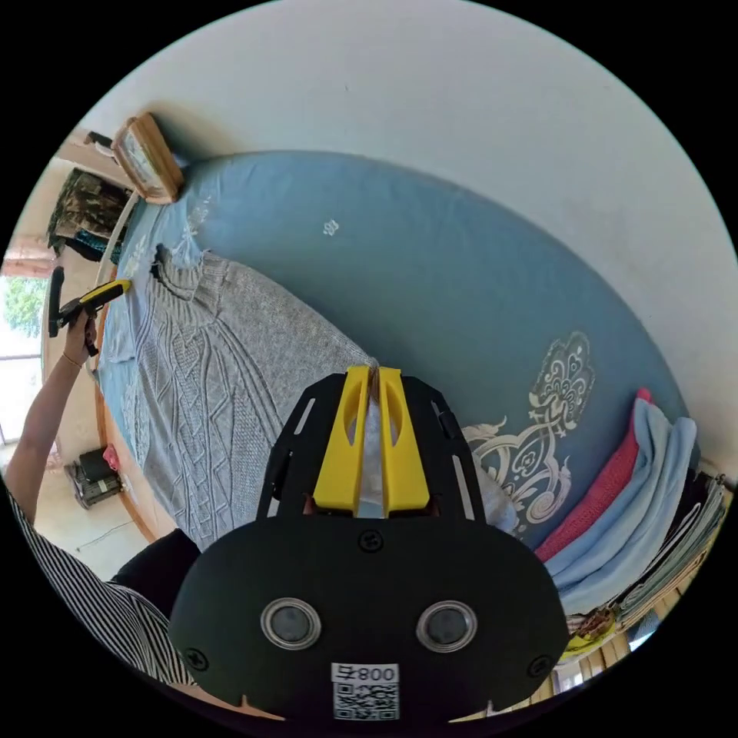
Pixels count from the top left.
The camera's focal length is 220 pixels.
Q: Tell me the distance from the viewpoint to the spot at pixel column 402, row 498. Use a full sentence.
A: The z-distance from the camera to the spot at pixel column 402, row 498 is 6.0 centimeters.
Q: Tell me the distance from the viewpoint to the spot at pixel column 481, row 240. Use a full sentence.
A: The z-distance from the camera to the spot at pixel column 481, row 240 is 18.0 centimeters.
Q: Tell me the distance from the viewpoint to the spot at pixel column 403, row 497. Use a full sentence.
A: The z-distance from the camera to the spot at pixel column 403, row 497 is 6.1 centimeters.
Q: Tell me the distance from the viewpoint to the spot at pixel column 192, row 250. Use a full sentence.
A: The z-distance from the camera to the spot at pixel column 192, row 250 is 23.9 centimeters.
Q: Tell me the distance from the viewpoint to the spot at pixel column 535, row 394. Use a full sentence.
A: The z-distance from the camera to the spot at pixel column 535, row 394 is 18.6 centimeters.
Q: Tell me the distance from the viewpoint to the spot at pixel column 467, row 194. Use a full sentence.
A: The z-distance from the camera to the spot at pixel column 467, row 194 is 17.4 centimeters.
